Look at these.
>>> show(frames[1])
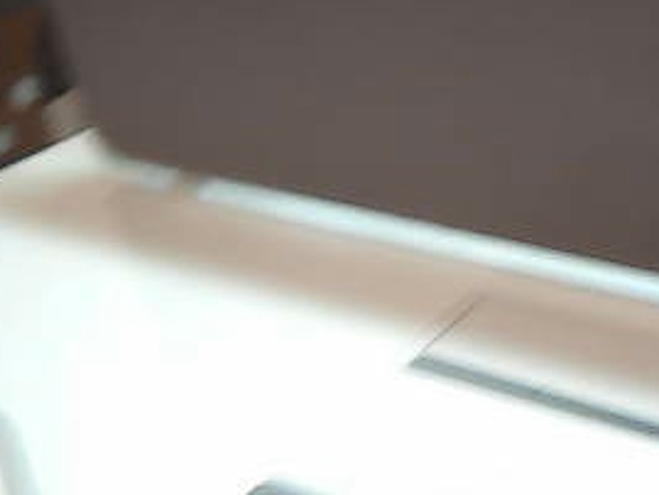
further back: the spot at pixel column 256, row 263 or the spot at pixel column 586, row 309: spot at pixel column 256, row 263
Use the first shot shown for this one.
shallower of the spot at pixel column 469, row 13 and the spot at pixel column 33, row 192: spot at pixel column 469, row 13
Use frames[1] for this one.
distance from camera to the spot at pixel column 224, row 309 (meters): 0.778
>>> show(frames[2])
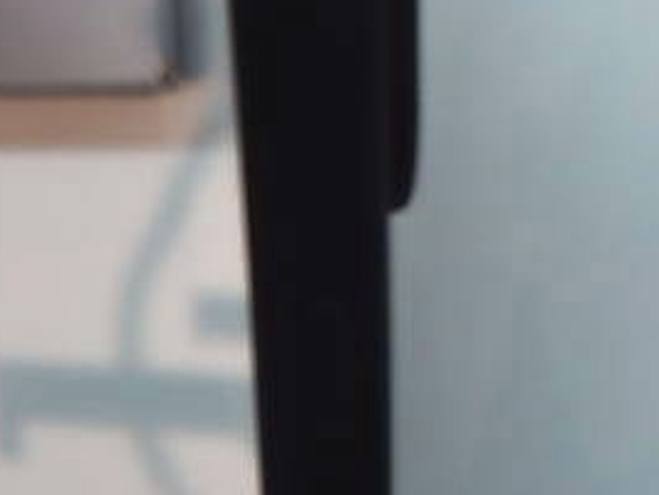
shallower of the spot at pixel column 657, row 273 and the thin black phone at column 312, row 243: thin black phone at column 312, row 243
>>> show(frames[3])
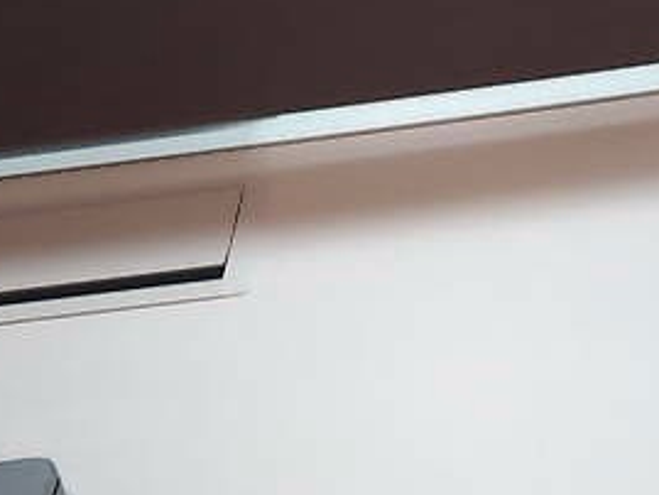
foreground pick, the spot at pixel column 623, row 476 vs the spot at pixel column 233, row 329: spot at pixel column 623, row 476
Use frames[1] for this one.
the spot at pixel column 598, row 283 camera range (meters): 0.747
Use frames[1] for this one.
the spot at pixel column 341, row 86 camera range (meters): 0.783
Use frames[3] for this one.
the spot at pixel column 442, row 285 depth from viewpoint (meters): 0.497
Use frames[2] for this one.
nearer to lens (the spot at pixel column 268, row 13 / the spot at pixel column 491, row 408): spot at pixel column 268, row 13
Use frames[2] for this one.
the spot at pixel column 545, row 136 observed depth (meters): 0.183
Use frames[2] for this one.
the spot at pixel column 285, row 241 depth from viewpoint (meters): 0.067
